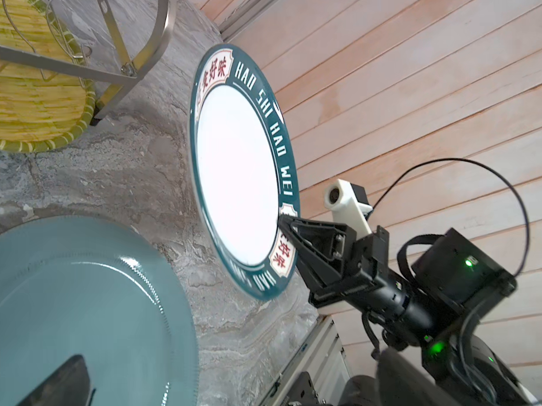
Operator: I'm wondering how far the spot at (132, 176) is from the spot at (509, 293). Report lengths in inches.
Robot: The actual distance between the spot at (509, 293) and the spot at (132, 176) is close to 15.2 in.
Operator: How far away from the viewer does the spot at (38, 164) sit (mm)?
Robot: The depth of the spot at (38, 164) is 235 mm.
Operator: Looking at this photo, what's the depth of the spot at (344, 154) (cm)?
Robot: Relative to the camera, the spot at (344, 154) sits at a depth of 70.7 cm.
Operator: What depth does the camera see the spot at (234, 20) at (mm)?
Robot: From the viewpoint of this photo, the spot at (234, 20) is 755 mm away.
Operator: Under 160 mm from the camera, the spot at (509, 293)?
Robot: nope
